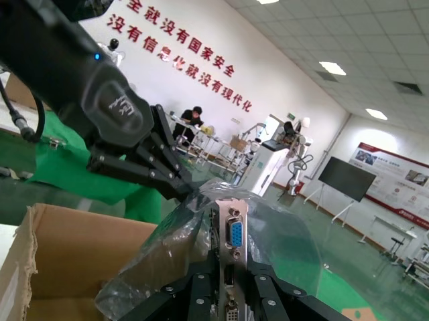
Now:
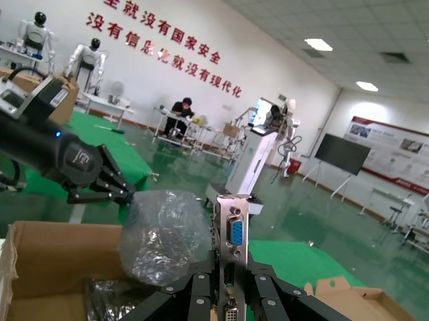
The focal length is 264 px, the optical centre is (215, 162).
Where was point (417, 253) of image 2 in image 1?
[416, 288]
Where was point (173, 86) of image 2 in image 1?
[185, 94]
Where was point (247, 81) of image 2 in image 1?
[258, 96]
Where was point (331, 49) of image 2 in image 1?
[345, 73]
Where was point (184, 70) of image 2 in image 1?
[197, 79]
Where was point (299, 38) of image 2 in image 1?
[314, 60]
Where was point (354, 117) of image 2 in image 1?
[360, 143]
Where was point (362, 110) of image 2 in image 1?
[369, 137]
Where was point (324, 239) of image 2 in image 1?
[322, 263]
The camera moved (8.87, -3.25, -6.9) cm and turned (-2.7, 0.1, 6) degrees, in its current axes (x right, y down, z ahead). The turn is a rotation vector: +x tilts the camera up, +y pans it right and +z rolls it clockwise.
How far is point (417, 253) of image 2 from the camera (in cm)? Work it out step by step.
Same point in image 1: (416, 288)
Lens distortion: small
Without the rotation = (416, 288) rotated by (2.7, -0.1, -6) degrees = (423, 252)
Shift in x = 423 - 417 = 6 px, too small to triangulate
Depth by eye ≈ 554.8 cm
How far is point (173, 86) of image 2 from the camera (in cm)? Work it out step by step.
Same point in image 1: (185, 94)
Lens distortion: small
Without the rotation = (185, 94) rotated by (2.7, -0.1, -6) degrees = (176, 84)
Shift in x = 176 - 173 = 3 px, too small to triangulate
Depth by eye ≈ 698.4 cm
